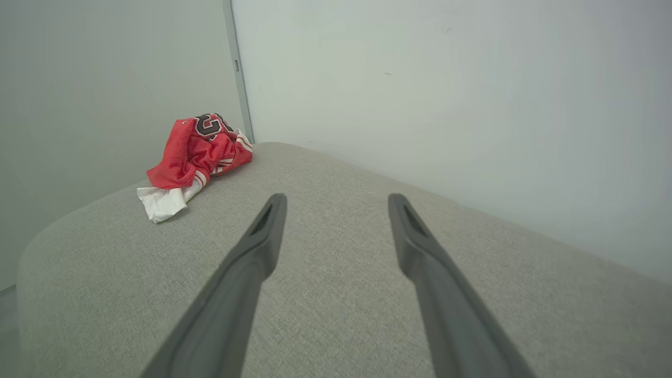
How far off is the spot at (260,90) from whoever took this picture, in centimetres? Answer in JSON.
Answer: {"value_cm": 90.8}
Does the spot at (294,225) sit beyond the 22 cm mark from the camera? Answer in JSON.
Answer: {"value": true}
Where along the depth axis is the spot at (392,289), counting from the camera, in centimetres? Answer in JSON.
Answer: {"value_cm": 26.0}
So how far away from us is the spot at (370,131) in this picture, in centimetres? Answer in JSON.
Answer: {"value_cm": 66.7}
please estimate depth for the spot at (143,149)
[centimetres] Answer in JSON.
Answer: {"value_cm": 78.0}
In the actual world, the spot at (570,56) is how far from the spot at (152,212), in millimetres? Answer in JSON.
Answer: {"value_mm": 680}
